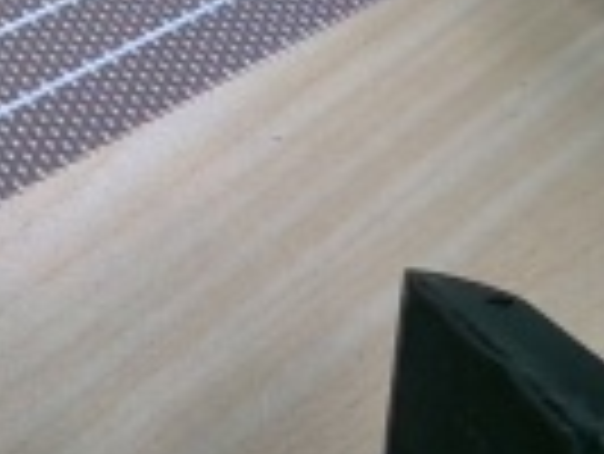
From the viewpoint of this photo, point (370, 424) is thirteen centimetres away.
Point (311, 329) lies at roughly thirteen centimetres from the camera.
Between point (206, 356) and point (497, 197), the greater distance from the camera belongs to point (497, 197).
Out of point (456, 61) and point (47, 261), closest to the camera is point (47, 261).
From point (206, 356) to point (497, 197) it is five centimetres.
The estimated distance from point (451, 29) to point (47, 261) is eight centimetres.
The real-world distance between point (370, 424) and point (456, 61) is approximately six centimetres.
